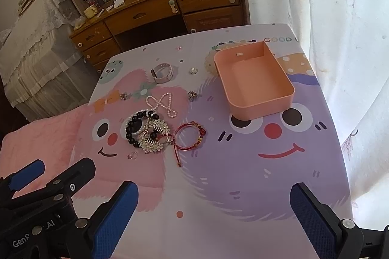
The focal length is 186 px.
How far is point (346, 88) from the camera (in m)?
0.285
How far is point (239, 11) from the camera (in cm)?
91.1
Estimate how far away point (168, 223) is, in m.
0.312
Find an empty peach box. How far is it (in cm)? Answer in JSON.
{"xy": [254, 81], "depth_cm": 42.2}
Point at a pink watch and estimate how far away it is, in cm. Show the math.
Pixel: (162, 73)
Opposite edges: (152, 77), (172, 70)
Size in pixels = √((172 - 152)² + (77 - 70)²) = 21 px
Real size ≈ 5.9 cm
Depth = focal length · real size / size in pixels = 186 · 5.9 / 21 = 52.3 cm
